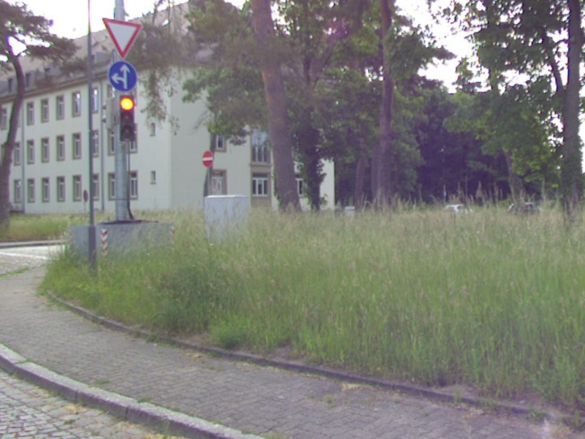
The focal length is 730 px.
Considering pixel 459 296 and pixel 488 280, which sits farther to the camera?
pixel 488 280

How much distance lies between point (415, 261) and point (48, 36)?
99.9 ft

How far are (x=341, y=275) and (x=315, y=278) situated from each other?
0.85 metres

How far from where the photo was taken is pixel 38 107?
228 ft

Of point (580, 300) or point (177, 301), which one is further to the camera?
point (177, 301)

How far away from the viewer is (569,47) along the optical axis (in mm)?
19961

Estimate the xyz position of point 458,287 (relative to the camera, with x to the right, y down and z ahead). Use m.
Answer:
(1.43, 0.57, 6.17)

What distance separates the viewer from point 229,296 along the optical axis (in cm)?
837

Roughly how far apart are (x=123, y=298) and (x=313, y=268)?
3199mm

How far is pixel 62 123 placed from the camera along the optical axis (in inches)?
2608

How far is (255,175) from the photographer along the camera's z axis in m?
59.5

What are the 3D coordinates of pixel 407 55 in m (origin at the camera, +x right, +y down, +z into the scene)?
(3.40, -4.69, 21.13)

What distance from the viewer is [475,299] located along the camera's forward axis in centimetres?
613

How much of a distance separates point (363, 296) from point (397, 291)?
1.60ft

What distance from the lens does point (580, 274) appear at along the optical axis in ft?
17.4

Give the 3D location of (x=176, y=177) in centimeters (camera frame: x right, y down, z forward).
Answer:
(-828, -298, 5440)

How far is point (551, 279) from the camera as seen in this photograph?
5719mm

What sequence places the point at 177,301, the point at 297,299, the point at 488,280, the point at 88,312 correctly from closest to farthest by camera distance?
the point at 488,280 → the point at 297,299 → the point at 177,301 → the point at 88,312

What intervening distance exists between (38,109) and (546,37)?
57.6 metres

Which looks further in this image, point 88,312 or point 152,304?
point 88,312

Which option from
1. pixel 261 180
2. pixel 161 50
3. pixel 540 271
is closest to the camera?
pixel 540 271

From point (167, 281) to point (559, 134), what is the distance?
16.1m

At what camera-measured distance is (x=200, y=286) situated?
26.4 feet
